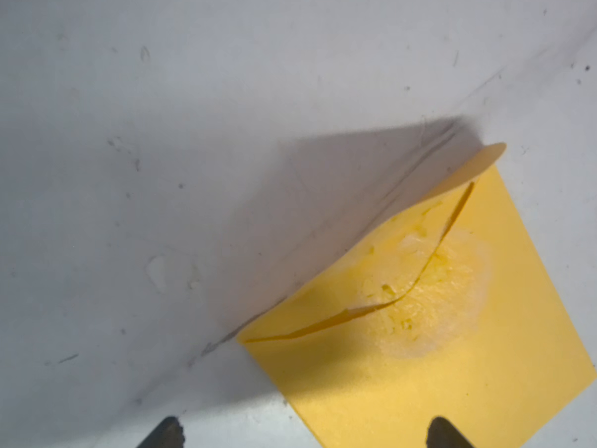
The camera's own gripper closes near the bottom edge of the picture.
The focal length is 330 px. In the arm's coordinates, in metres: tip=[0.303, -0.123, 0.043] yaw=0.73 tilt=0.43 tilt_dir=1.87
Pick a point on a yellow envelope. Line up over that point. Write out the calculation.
Yellow envelope: pixel (427, 329)
Going straight down, the gripper lands at: (296, 391)
Error right in the picture ≈ 0.051 m
Error up in the picture ≈ 0.019 m
Picture right, in the arm's axes = (cos(yaw), sin(yaw)) = (cos(0.73), sin(0.73)) = (0.745, 0.667)
Picture up, in the arm's axes = (-sin(yaw), cos(yaw)) = (-0.667, 0.745)
Move = error right · picture right + error up · picture up = 0.051 · (0.745, 0.667) + 0.019 · (-0.667, 0.745) = (0.025, 0.048) m
Goal = tip + move = (0.303, -0.123) + (0.025, 0.048) = (0.328, -0.075) m
Distance to move = √(0.025² + 0.048²) = 0.054 m
Lined up before the move (within 0.02 m)? 0.054 ≥ 0.02, so no
